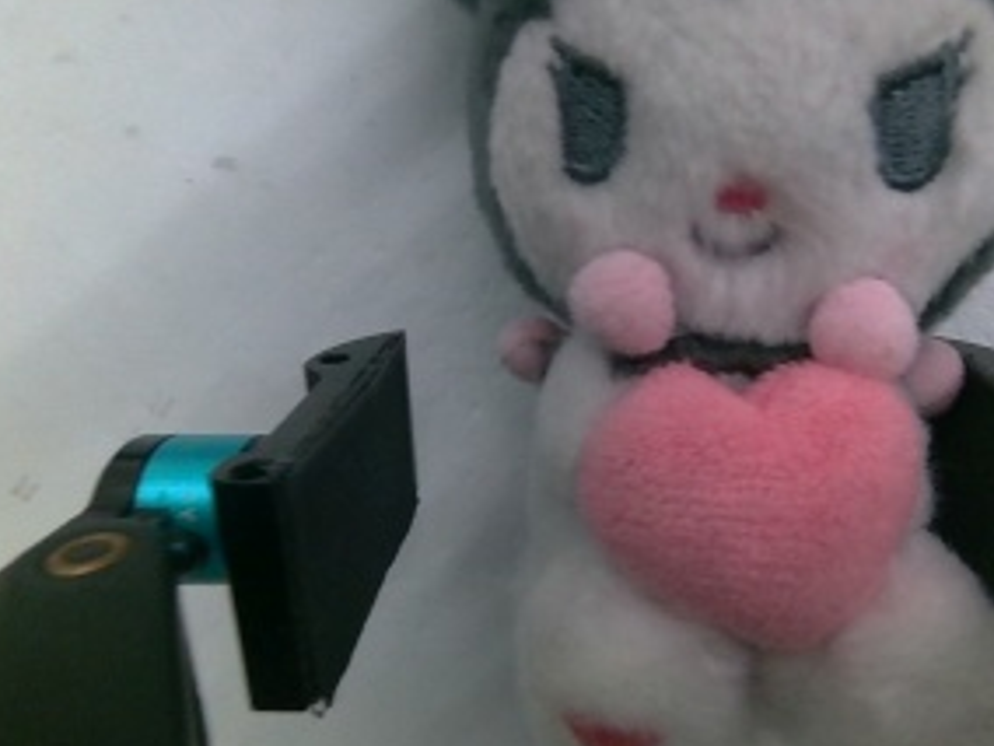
With the least rotation, the arm should get the fuzzy pink heart off the edge of the image. Should the camera yaw right or left? -> Left.
If I poke the fuzzy pink heart on its left side, will it slide toward the centre of the photo? -> No.
If a loop walks image rows from top to bottom, which of the fuzzy pink heart or the plush toy does it hit last? -> The fuzzy pink heart.
